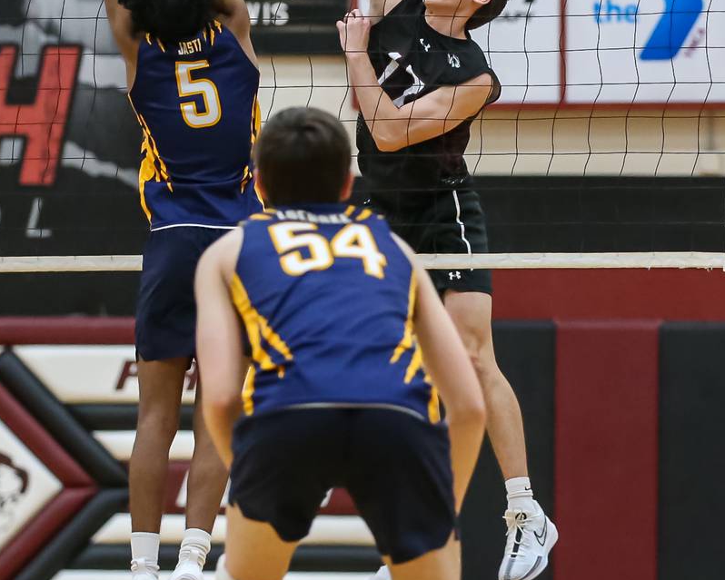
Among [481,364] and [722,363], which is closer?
[481,364]

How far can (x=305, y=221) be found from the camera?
7949 mm

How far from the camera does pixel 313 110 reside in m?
8.06

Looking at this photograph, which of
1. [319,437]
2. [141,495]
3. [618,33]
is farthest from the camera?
[618,33]

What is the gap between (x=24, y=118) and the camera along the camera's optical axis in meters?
18.3

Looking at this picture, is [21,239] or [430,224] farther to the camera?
[21,239]

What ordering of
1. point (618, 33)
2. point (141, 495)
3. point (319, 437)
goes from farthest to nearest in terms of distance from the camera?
1. point (618, 33)
2. point (141, 495)
3. point (319, 437)

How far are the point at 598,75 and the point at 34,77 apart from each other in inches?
118

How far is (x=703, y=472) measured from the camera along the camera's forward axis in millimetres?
17922

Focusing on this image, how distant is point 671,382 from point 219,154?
779 centimetres

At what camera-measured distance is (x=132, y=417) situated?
18143mm

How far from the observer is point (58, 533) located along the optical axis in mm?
18177

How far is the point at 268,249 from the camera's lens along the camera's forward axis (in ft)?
25.6

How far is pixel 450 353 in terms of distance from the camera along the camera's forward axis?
781 centimetres

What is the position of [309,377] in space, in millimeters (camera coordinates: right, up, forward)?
(-111, -183, 7489)

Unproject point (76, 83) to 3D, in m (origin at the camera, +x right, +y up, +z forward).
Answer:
(-1.45, 1.05, 18.09)

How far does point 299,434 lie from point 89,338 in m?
10.8

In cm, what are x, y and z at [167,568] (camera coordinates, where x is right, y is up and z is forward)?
(-98, -140, 1800)

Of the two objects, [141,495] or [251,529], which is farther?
[141,495]

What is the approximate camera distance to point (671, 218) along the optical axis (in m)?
18.2

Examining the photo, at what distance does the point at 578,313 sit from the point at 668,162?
0.94m

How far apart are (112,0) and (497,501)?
25.0 feet

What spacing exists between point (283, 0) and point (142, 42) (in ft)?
23.5
